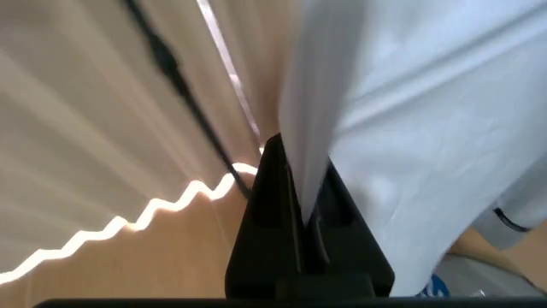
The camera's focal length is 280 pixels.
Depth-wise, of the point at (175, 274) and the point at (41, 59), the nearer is the point at (41, 59).
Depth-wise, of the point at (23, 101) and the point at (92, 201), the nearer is the point at (23, 101).
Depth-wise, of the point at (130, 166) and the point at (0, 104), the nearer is the point at (0, 104).
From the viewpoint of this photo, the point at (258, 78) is 713 mm away.
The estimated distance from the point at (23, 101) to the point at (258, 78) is 491 mm.
